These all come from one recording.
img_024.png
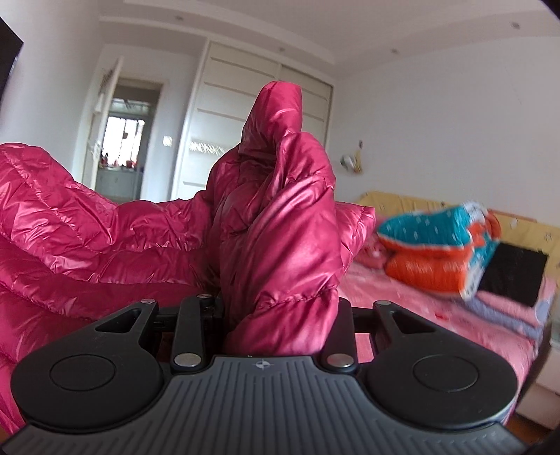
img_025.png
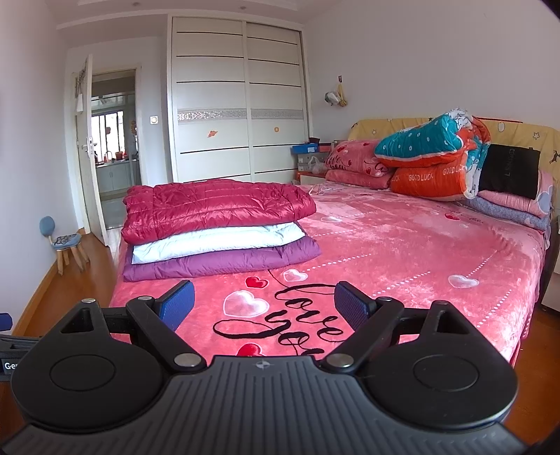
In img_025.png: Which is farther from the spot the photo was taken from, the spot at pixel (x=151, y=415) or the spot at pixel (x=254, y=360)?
The more distant is the spot at pixel (x=254, y=360).
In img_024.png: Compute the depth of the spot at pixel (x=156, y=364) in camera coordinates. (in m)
Maybe 0.054 metres.
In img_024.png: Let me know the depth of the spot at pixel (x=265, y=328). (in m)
Close to 0.076 metres.
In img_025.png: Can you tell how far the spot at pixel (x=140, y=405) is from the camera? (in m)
Roughly 0.041 metres from the viewpoint.
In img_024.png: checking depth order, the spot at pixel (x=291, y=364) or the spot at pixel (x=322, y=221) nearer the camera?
The spot at pixel (x=291, y=364) is nearer the lens.
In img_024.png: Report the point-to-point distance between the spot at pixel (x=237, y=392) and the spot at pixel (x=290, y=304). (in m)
About 0.036 metres apart.
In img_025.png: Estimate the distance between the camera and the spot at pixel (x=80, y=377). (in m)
0.043 metres, roughly.
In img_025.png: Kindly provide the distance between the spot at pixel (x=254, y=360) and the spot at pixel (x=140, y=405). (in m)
~0.031 metres
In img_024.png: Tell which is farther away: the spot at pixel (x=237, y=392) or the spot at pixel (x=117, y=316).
Probably the spot at pixel (x=117, y=316).
